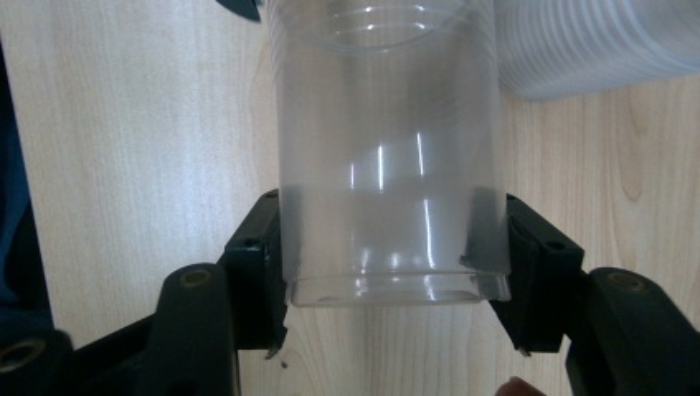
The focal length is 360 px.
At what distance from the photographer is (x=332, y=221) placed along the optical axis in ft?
0.24

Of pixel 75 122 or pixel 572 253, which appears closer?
pixel 572 253

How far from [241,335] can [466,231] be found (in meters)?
0.05

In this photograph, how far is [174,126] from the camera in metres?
0.19

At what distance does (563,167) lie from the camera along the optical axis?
21.9cm

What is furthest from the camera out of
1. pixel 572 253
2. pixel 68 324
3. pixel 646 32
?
pixel 68 324

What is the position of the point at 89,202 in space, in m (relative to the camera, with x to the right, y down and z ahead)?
(-0.136, 0.002, 0.187)

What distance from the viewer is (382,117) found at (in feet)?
0.23

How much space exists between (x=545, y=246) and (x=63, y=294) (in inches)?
9.18

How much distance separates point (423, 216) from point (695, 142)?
26.2 centimetres

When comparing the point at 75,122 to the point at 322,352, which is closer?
the point at 75,122

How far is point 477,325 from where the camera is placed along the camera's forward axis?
0.747 feet

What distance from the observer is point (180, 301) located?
0.197ft

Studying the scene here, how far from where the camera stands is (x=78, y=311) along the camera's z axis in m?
0.20

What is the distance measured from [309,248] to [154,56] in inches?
6.35

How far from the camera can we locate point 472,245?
73 mm

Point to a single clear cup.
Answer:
[388, 149]

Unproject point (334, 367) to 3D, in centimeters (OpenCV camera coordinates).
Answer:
(-0.9, 10.4, 21.9)
